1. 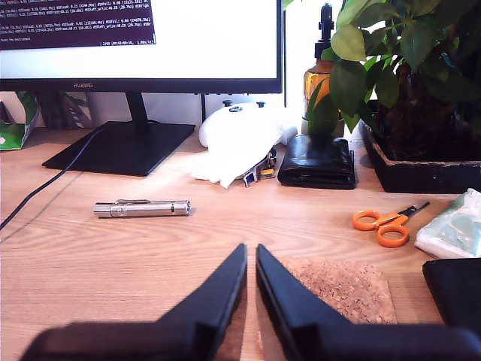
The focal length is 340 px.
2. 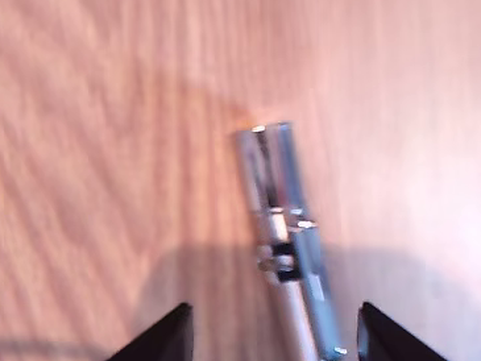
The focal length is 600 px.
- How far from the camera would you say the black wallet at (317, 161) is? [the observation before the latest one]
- 43.5 cm
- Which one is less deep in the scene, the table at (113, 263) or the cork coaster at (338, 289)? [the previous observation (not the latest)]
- The cork coaster
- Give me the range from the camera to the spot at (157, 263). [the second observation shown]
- 15.8 cm
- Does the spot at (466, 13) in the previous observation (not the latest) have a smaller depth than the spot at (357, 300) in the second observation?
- Nope
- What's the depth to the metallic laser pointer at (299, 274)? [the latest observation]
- 15.0 cm
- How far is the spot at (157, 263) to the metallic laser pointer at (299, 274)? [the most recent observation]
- 3.8 cm
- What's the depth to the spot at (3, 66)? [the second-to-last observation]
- 50.2 cm
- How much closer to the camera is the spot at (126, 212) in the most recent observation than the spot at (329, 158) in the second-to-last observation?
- 28.1 cm
